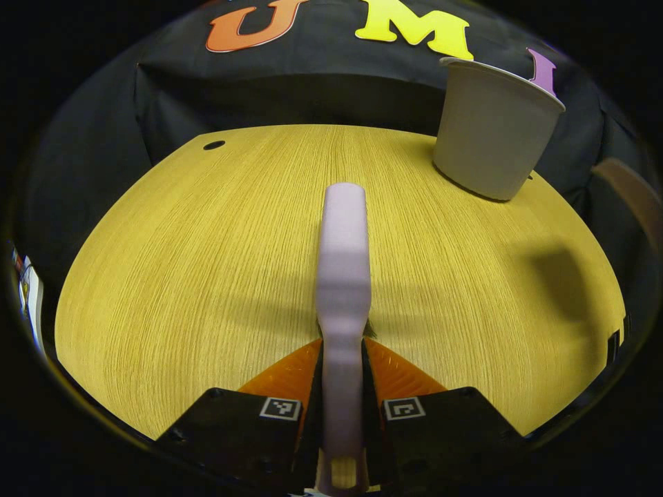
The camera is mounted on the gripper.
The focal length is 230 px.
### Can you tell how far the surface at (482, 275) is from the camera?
182 mm.

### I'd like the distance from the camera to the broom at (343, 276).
134 mm.

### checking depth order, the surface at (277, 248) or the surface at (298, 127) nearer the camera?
The surface at (277, 248).

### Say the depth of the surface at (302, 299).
166 mm.

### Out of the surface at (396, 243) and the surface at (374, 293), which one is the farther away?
The surface at (396, 243).

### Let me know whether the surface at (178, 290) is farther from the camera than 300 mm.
No.

